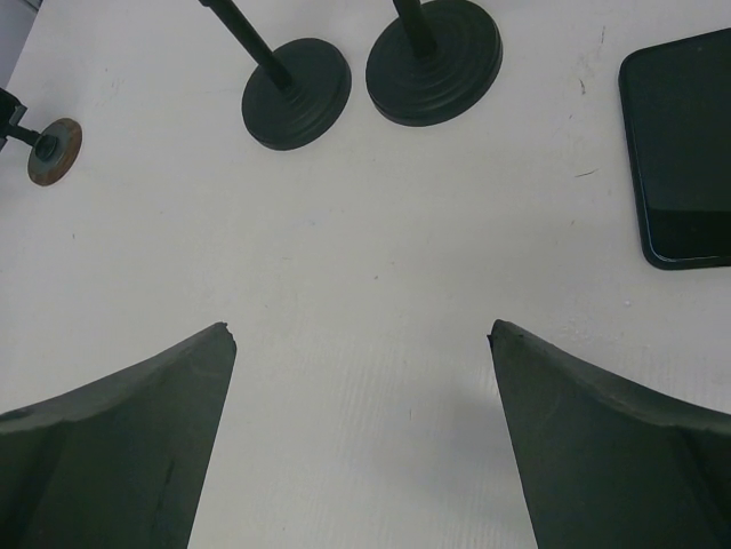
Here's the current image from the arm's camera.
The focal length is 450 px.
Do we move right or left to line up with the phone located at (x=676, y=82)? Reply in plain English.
That's right.
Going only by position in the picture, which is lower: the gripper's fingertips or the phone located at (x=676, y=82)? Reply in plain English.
The gripper's fingertips are lower in the picture.
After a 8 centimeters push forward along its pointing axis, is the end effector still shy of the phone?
yes
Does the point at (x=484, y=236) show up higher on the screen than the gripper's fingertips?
Yes.
